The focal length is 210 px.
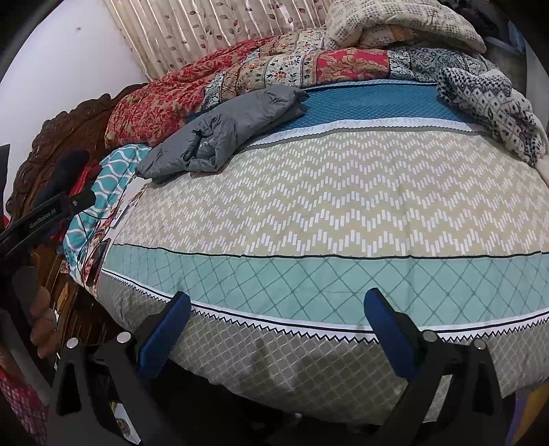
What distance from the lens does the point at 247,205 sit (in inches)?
14.11

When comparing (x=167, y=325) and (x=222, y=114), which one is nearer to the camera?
(x=167, y=325)

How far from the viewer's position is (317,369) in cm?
17.5

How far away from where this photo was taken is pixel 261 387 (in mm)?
184

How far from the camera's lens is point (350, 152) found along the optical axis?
0.332m

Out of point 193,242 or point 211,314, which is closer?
point 211,314

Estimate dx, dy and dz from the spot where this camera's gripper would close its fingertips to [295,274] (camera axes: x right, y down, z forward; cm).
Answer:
(2.2, 1.2, 11.6)

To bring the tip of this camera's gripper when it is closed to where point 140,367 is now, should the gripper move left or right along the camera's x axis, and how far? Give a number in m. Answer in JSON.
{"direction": "left", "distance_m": 0.051}

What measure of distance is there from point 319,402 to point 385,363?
0.247 ft

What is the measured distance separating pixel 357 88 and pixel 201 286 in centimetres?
64.9

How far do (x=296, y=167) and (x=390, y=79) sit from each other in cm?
49.1

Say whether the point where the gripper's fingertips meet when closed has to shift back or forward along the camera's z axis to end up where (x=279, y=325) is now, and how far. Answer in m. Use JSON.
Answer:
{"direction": "forward", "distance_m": 0.088}

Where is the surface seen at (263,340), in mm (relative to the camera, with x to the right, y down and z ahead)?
(-15, 118, 214)

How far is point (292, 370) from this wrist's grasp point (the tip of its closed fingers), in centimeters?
11.7

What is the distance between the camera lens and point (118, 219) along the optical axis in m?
0.550

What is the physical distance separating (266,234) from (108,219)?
0.711 meters

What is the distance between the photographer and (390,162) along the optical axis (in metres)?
0.292

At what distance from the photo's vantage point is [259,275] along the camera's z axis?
0.265 meters

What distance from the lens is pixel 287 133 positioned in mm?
455

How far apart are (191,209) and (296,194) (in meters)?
0.223

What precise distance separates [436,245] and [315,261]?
15.1 centimetres

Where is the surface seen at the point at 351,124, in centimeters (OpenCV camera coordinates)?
(16.3, -23.8, 39.1)

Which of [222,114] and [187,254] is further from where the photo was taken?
[222,114]

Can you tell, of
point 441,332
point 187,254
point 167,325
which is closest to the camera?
point 167,325

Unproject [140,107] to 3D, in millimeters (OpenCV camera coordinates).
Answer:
(-721, -673, 800)

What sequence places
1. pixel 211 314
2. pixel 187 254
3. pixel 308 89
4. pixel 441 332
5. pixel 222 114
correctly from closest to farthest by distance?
pixel 441 332
pixel 211 314
pixel 187 254
pixel 222 114
pixel 308 89

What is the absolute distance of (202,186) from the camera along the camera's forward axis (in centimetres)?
44.5
